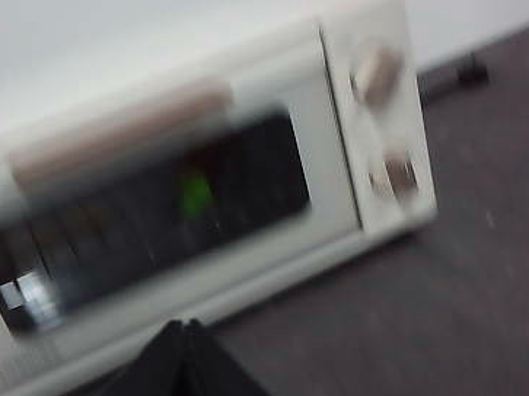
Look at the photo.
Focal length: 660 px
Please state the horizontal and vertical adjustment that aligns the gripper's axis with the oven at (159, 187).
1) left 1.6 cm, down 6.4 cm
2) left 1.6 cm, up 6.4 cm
1) left 1.6 cm, down 6.4 cm

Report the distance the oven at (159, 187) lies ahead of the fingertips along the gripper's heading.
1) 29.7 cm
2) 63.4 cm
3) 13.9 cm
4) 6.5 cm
1) 29.7 cm

